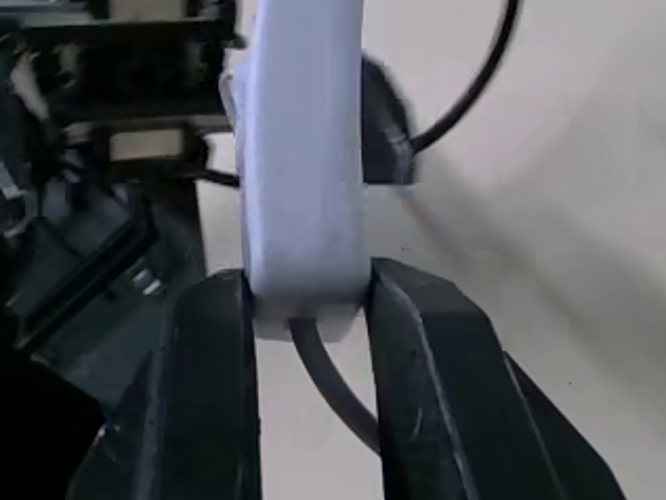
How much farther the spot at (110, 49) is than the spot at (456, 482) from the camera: 139 millimetres.
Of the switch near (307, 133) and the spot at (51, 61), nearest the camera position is the switch near (307, 133).
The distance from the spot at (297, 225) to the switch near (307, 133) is 12 millimetres.
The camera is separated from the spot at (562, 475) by 67 millimetres.
